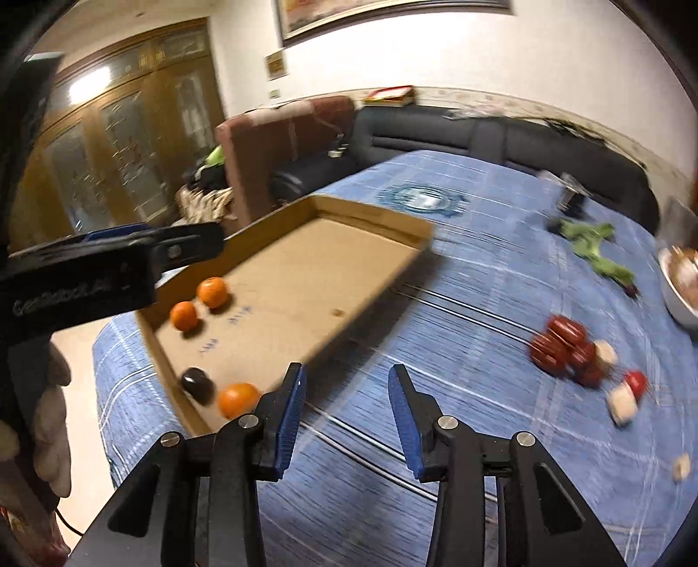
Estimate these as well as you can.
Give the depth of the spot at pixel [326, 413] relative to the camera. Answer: 0.182 metres.
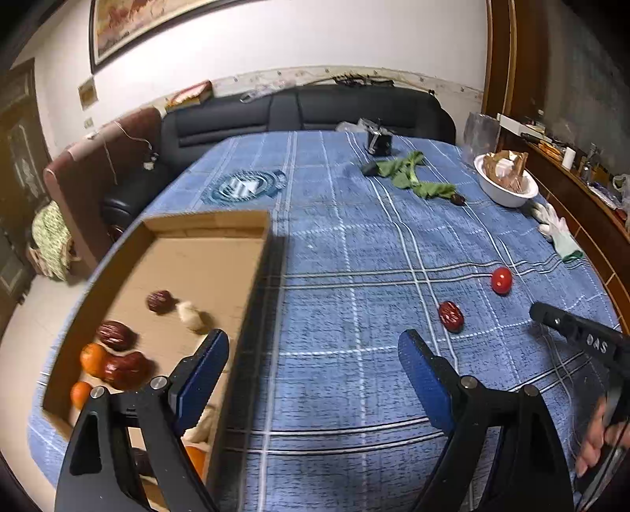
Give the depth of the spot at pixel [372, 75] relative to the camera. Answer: 1.111 metres.
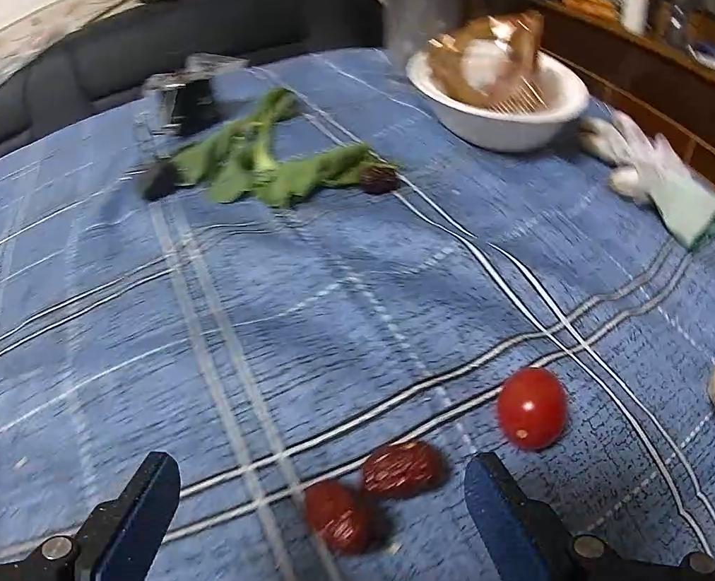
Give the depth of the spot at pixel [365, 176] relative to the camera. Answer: 0.286 metres.
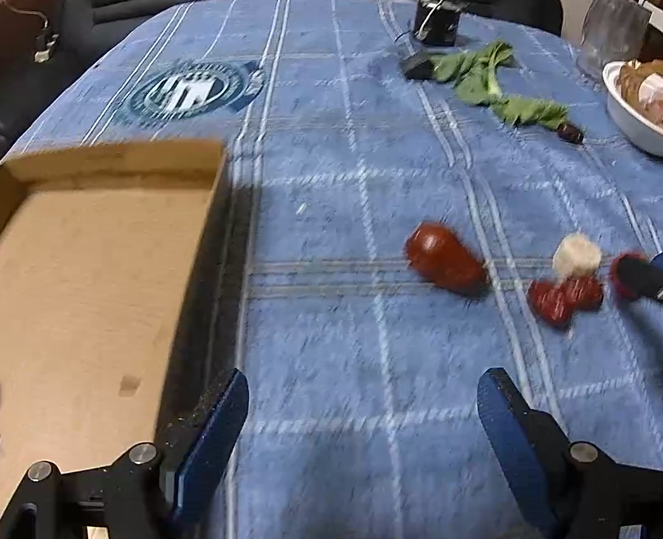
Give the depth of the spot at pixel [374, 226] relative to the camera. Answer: 0.233 metres.
